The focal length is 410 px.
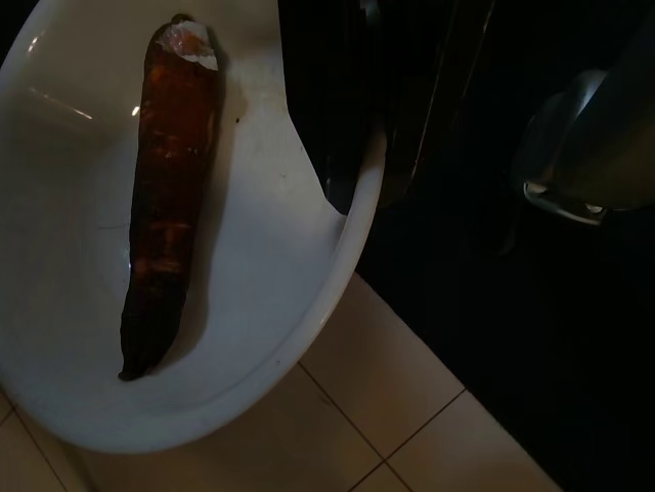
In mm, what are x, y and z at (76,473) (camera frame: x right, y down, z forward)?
(-523, 449, 843)

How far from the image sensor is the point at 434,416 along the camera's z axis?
0.660 meters

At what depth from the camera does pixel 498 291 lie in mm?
625

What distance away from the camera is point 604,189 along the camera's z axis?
10.48 inches

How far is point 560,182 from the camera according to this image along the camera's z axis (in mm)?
311

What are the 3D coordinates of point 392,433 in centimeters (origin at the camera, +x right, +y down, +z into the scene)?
(10.8, 29.6, 68.3)

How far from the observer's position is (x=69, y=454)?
85.2cm

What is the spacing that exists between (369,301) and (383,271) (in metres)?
0.058

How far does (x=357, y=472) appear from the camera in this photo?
70.4 cm

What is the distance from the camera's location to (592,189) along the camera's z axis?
276 millimetres

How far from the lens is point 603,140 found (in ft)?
0.772

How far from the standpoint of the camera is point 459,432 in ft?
2.121

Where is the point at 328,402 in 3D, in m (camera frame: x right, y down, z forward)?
(0.000, 0.258, 0.723)
